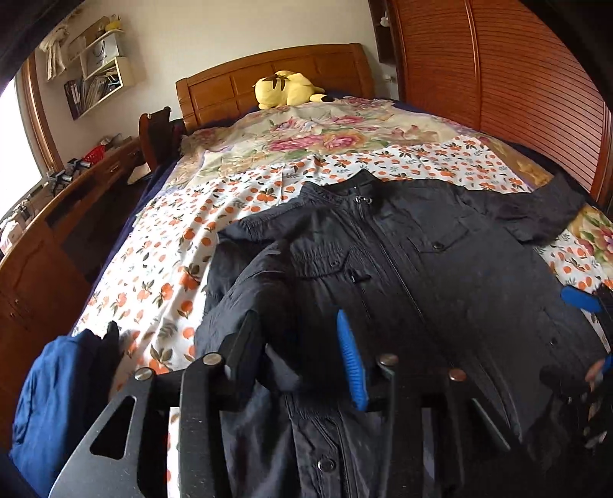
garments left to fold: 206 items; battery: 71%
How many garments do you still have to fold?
206 items
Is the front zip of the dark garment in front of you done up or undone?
The front zip is done up.
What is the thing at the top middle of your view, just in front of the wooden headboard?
It is a yellow plush toy with dark markings.
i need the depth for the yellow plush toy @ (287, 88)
120.0cm
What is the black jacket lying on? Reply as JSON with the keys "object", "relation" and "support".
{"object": "black jacket", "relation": "on", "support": "bed"}
